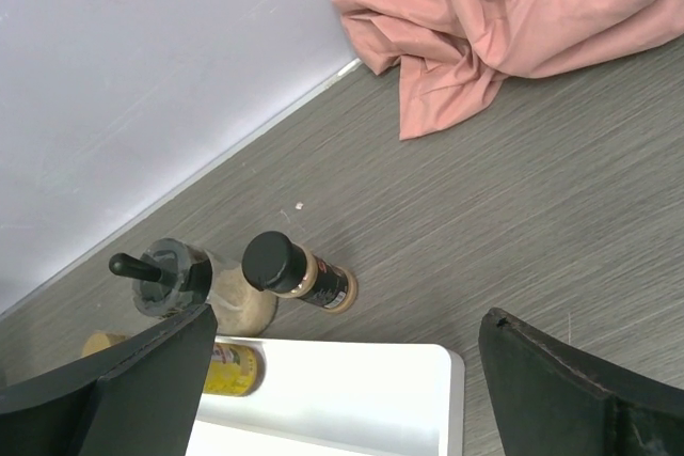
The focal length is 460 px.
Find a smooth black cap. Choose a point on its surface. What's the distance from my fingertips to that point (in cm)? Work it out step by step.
Where the fingertips would meet: pixel (342, 318), depth ≈ 14.9 cm
Smooth black cap: pixel (273, 261), depth ≈ 30.6 cm
Forward = object depth - fingertip depth = 30.6 - 14.9 = 15.7 cm
Right of the fingertips ≈ -4.9 cm
Down from the fingertips ≈ -1.9 cm
Distance = √(forward² + right² + down²) = √(15.7² + (-4.9)² + (-1.9)²) = 16.6 cm
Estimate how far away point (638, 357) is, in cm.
28.7
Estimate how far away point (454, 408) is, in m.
0.303
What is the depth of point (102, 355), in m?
0.101
